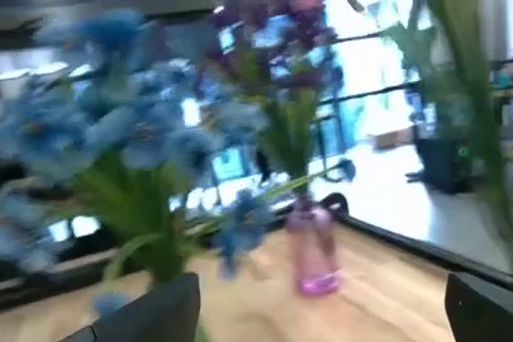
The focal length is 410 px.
Set the gripper width for the ribbed violet vase: how wide is it? No need to be exact. Use a full sentence.

Measured across, the ribbed violet vase comes to 55 mm.

So how long's the ribbed violet vase? No need to be exact. Use a full sentence.

Lengthwise, the ribbed violet vase comes in at around 126 mm.

Depth reading at the ribbed violet vase? No need to be exact. Use a full sentence.

The ribbed violet vase lies at roughly 513 mm from the camera.

